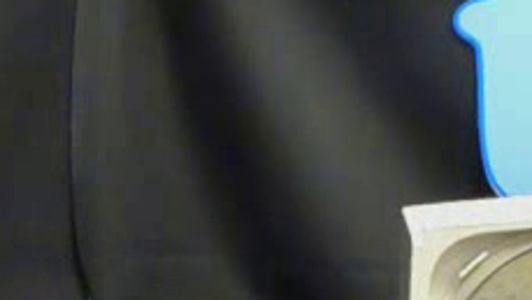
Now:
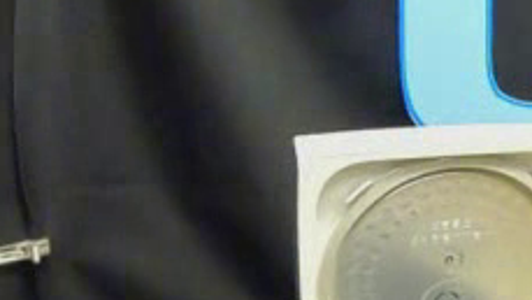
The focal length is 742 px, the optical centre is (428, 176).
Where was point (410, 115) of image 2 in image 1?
[491, 183]
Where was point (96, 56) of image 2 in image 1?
[158, 120]
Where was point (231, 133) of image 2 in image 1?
[302, 203]
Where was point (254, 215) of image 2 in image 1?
[329, 287]
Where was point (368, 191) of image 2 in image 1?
[482, 265]
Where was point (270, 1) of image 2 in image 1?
[343, 63]
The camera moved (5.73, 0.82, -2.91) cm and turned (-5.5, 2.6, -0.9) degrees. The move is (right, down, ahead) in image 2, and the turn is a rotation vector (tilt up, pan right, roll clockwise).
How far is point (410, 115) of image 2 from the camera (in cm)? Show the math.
Same point in image 1: (491, 183)
Lens distortion: too large to triangulate
Depth by eye ≈ 89.0 cm
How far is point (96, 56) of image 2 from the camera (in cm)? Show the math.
Same point in image 1: (158, 120)
Lens distortion: too large to triangulate
Depth by eye ≈ 93.2 cm
